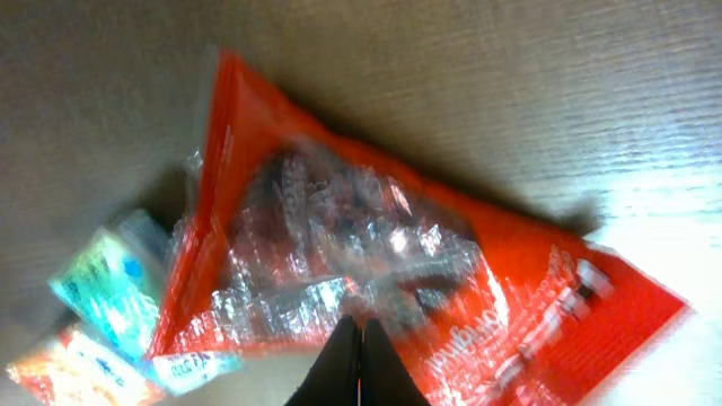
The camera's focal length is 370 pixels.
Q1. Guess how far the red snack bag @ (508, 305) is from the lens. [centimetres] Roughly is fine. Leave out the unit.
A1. 12

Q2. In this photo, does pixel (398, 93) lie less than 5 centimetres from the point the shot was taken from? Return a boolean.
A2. False

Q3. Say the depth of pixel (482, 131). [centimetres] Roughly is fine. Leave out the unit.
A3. 12

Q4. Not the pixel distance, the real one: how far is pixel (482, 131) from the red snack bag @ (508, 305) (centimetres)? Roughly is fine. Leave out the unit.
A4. 6

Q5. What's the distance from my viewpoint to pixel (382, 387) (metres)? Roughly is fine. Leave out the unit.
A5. 0.06

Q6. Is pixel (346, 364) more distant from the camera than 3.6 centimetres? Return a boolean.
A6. True

